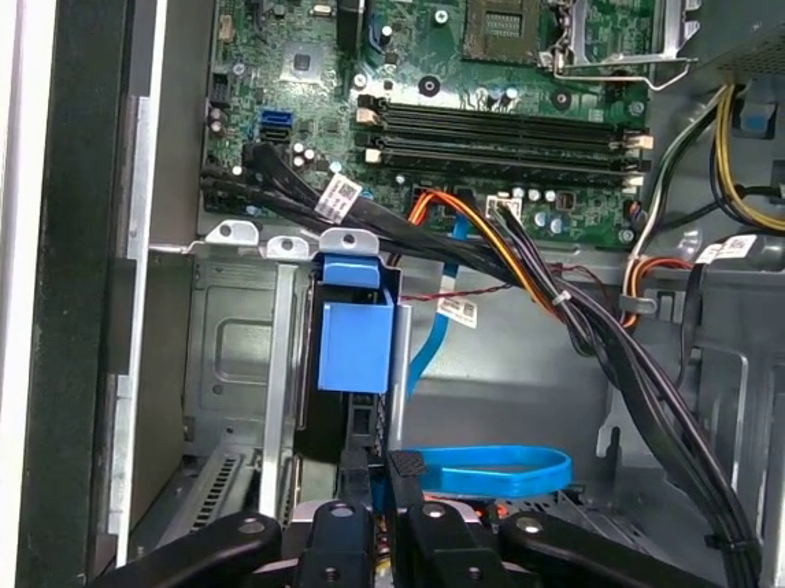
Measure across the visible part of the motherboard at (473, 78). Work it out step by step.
True size ≈ 24.7 cm
Edges: (211, 62), (646, 90)
Size in pixels = sqrt((646 - 211)^2 + (90 - 62)^2) = 436 px
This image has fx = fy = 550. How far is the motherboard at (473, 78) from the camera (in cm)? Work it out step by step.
Distance from the camera = focal length * true size / size in pixels = 550 * 24.7 / 436 = 31.2 cm
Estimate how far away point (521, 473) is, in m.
0.17
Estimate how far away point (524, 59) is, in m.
0.30
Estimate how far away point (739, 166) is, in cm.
32.1
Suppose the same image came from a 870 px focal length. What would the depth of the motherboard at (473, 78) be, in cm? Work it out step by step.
Distance from the camera = focal length * true size / size in pixels = 870 * 24.7 / 436 = 49.3 cm
